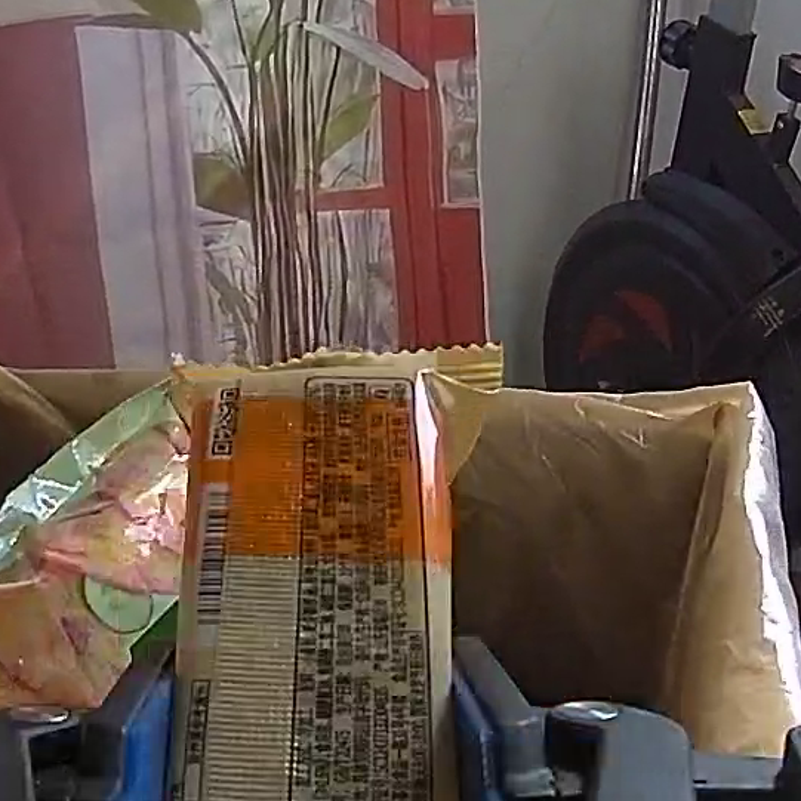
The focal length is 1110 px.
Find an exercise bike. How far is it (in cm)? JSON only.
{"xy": [714, 276], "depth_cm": 110.1}
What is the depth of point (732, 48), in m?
1.029
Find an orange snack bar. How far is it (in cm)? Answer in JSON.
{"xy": [311, 783], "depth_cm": 11.4}
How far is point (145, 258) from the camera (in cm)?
94.4
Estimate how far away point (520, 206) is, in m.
1.441
